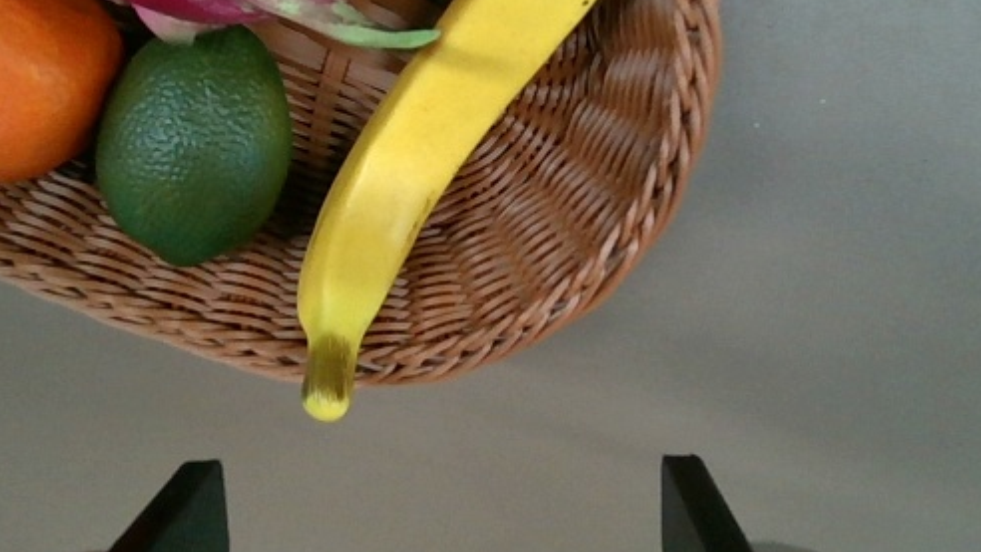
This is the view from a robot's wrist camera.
Prompt: the banana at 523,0 less than 200 millimetres from the end effector fingertips
Response: yes

Prompt: the lime at 196,122 less than 200 millimetres from the end effector fingertips
Response: yes

Prompt: the wicker basket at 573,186 less than 320 millimetres from the end effector fingertips
Response: yes

